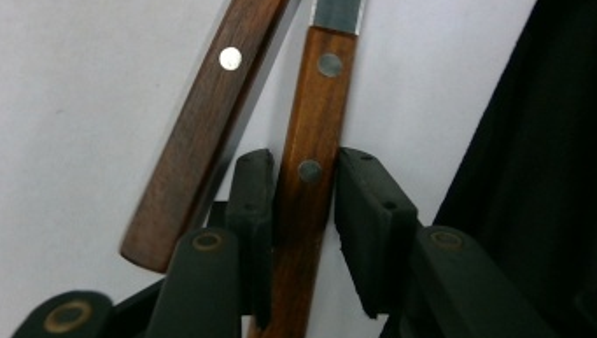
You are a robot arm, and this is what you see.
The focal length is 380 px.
1. Measure the straight-line distance from the point at <25, 58> to the point at <447, 147>. In cm, please.
Approximately 12.6 centimeters.
2. Work out how far the point at <356, 133> is from the point at <338, 149>. In cm, please.
Approximately 2.0 centimeters.
3. Can you tell how far the point at <123, 295> is from the camera, in cm?
Approximately 11.1 centimeters.
4. how far is the point at <88, 249> from the point at <468, 79> in real life
In cm, please.
Approximately 12.2 centimeters.
